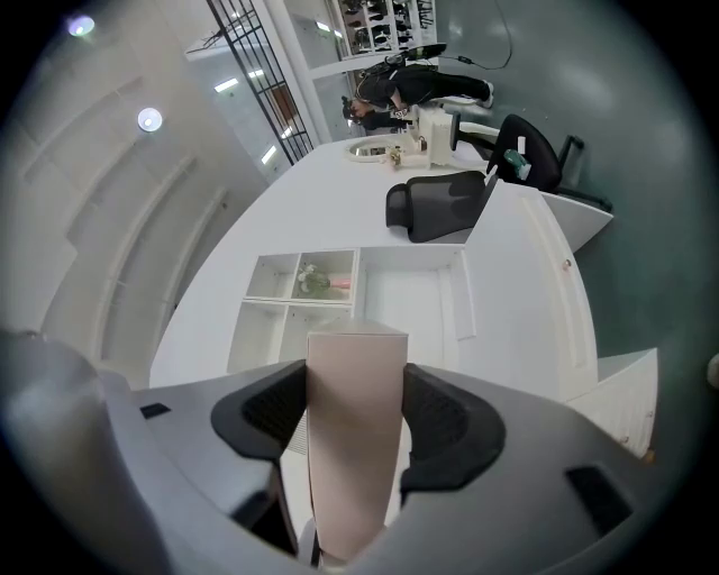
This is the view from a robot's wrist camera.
> Pixel (327, 422) to the box at (353, 439), how far?
1) 2.1 cm
2) 8.1 cm
3) 15.8 cm
4) 4.1 cm
1
> Where along the depth axis is pixel (354, 414), counting from the camera?
1) 4.0 cm
2) 19.2 cm
3) 8.8 cm
3
> From this vantage point, how far off is the box at (353, 439)?
1) 13.1 cm
2) 8.6 cm
2
> Work out how far pixel (367, 183) is from the camera's viewpoint.
1) 426.2 cm
2) 241.5 cm
3) 77.5 cm
4) 136.8 cm
4
> Work out how far pixel (381, 228) is from the camera's viewpoint.
1) 346.5 cm
2) 611.6 cm
3) 196.3 cm
4) 111.2 cm
4
> Checking: how far is pixel (327, 422) from my camera right now?
1) 6.1 cm
2) 8.7 cm
2
> For this image, determine the depth of pixel (371, 162).
1) 153.2 cm
2) 217.0 cm
1
